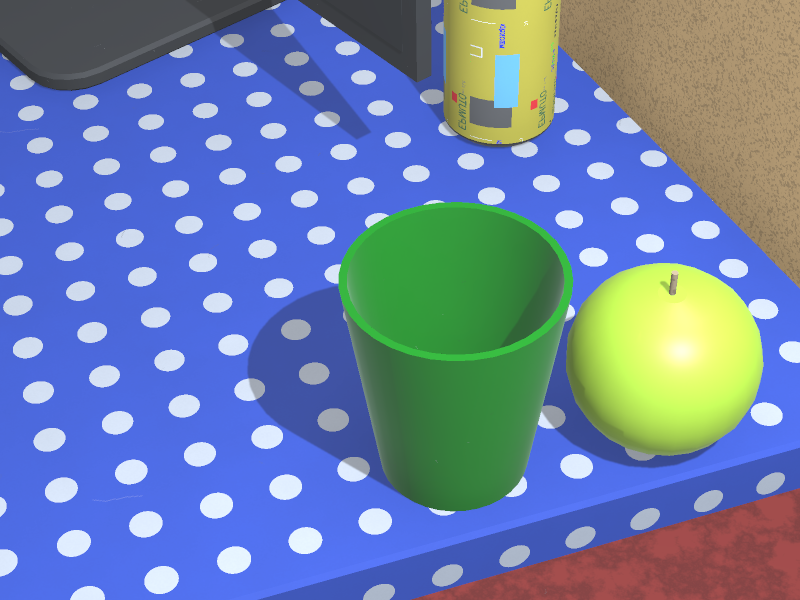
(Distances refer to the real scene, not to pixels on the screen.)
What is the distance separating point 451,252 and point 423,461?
79 millimetres

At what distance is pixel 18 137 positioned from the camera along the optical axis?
772 millimetres

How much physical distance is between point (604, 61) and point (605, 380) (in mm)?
247

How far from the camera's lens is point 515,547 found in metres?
0.606

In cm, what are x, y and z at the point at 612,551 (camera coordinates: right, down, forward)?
(23.1, 27.4, 174.9)

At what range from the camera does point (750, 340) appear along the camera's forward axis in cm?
58.7

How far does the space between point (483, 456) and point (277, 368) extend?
118 millimetres

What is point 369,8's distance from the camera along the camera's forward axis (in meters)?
0.677

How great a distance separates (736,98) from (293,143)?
0.210 m

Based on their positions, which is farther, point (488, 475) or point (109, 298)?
point (109, 298)

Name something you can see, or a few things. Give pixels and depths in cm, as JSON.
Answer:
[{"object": "cup", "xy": [455, 307], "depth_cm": 61.1}]

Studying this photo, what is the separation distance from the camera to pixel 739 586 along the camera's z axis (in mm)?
1712

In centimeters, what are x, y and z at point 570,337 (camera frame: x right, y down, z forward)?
(6.4, 1.4, 60.7)

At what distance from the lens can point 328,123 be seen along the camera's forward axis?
776mm

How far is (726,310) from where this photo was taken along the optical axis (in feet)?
1.920

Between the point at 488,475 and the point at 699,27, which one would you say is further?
the point at 699,27

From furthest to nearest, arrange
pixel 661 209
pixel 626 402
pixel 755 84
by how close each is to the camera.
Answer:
pixel 661 209
pixel 755 84
pixel 626 402

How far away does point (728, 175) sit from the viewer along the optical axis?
0.709 meters
